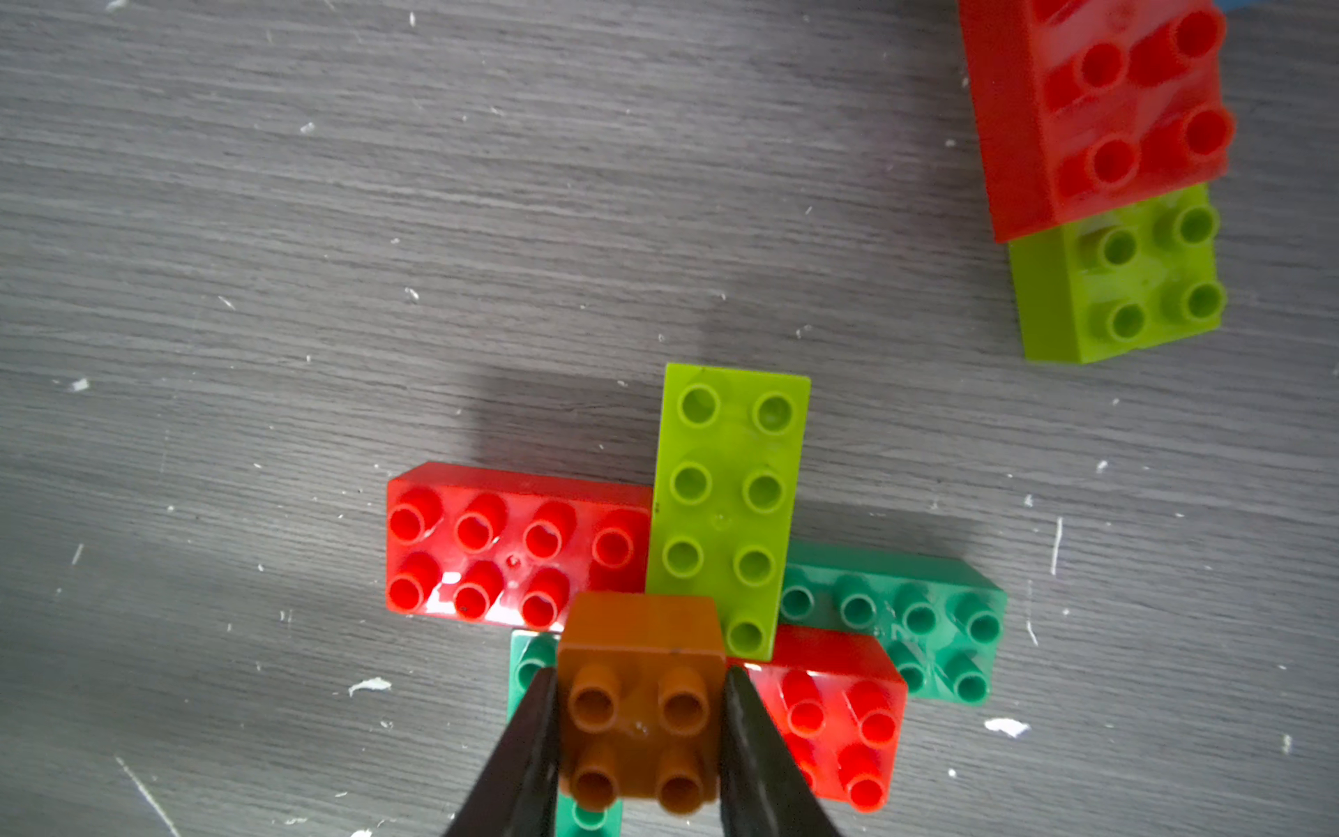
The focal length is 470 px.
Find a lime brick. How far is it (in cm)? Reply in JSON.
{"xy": [732, 416], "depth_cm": 10.2}
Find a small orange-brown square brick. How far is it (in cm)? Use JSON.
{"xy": [639, 646], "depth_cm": 8.5}
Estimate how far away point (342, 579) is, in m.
0.161
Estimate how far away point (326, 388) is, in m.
0.151
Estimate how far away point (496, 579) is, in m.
0.114
